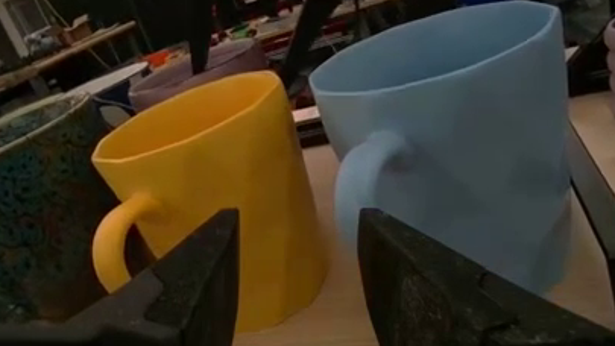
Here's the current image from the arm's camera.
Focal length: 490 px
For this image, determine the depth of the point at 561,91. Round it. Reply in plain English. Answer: About 17 cm from the camera.
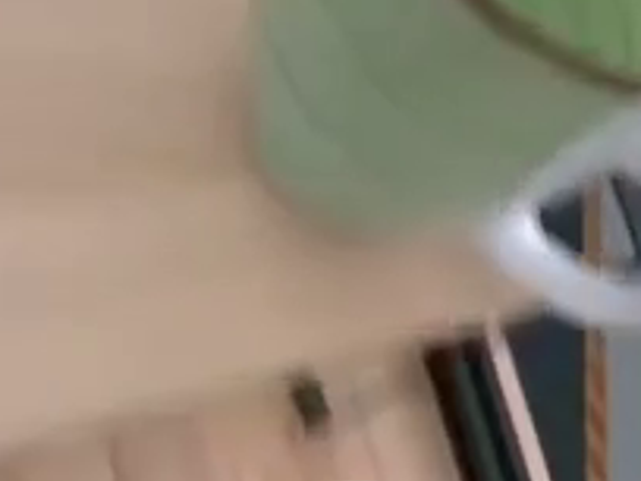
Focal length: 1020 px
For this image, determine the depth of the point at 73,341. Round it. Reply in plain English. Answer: About 22 cm from the camera.
